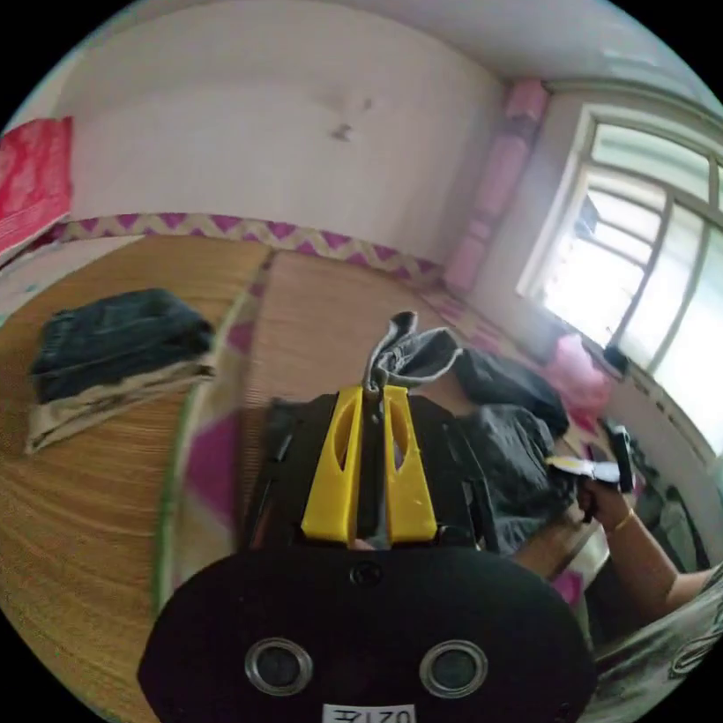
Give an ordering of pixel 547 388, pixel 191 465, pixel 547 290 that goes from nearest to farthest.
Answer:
pixel 191 465, pixel 547 388, pixel 547 290

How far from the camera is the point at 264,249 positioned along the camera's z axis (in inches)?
55.92

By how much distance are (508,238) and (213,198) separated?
2016 millimetres

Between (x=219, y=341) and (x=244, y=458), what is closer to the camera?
(x=244, y=458)

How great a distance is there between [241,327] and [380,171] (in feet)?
5.11

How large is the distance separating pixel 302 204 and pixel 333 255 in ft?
1.43

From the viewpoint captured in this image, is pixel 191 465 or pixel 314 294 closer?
pixel 191 465

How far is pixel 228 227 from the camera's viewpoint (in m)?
1.45

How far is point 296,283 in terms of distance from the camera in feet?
3.48

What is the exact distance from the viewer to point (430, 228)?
1.80 metres

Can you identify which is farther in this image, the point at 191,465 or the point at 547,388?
the point at 547,388

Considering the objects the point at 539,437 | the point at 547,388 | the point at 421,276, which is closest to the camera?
the point at 539,437

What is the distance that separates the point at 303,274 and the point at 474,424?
1.05 metres

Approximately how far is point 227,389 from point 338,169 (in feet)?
5.46

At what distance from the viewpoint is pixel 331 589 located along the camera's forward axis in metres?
0.04

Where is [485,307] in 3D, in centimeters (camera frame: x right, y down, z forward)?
(90.9, -41.7, 169.4)

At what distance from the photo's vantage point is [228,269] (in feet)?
3.22

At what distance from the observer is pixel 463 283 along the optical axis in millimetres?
1776

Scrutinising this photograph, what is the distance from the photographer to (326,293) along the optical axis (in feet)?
3.49

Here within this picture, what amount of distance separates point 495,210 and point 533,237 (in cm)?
37.2

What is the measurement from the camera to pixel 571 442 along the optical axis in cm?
65.1

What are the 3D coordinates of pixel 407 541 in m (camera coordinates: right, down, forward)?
(0.012, 0.048, 0.055)

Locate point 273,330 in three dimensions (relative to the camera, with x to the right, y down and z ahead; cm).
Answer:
(-24.4, -8.9, 67.3)
